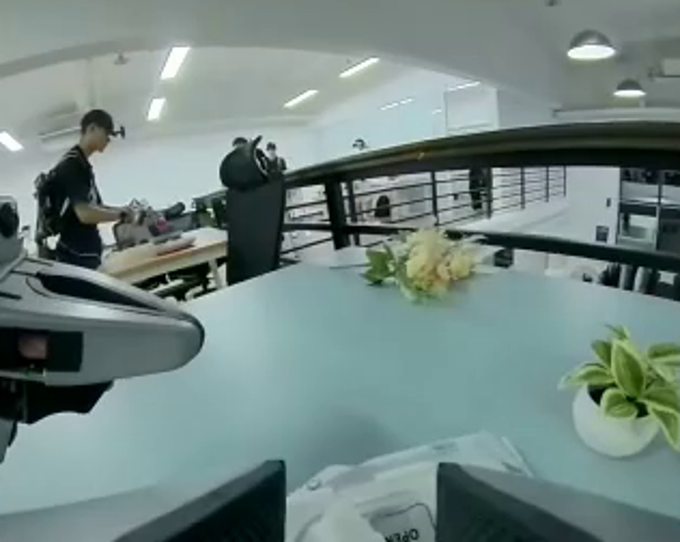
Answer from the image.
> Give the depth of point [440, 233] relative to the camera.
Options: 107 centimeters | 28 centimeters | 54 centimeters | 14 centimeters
54 centimeters
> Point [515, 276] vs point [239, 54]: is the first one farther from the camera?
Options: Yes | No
No
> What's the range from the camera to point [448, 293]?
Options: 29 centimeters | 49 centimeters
49 centimeters
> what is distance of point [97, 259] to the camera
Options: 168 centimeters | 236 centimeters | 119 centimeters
168 centimeters
